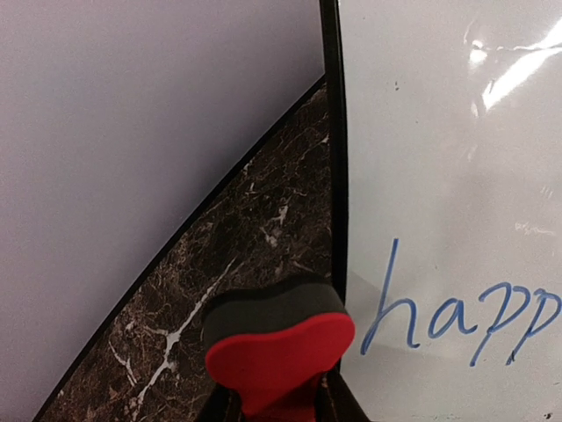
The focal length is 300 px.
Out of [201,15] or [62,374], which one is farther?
[62,374]

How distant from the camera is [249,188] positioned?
321 mm

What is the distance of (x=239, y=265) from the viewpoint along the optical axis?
27.4 cm

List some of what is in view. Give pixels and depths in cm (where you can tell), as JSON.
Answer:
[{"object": "eraser", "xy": [277, 338], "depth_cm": 6.6}, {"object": "whiteboard", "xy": [448, 158]}, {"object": "blue letters", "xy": [459, 316]}]

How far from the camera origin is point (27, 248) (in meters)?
0.24

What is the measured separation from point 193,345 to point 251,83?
294mm

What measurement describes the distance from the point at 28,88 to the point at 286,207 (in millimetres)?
267

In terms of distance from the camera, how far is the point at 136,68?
24.6 cm

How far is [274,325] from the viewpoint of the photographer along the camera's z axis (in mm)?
68

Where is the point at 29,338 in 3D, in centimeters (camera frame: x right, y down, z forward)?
(-30.2, 15.6, 26.4)

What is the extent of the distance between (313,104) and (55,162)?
296 millimetres

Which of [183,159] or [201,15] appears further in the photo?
[183,159]

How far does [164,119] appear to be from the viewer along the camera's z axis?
0.954 feet

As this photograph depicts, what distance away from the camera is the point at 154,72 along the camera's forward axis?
0.855ft

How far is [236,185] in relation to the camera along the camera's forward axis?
0.33 metres

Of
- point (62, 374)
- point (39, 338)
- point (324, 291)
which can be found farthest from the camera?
point (62, 374)

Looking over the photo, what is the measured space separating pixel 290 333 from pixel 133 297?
299mm

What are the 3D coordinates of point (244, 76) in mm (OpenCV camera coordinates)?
(-34, -161, 330)
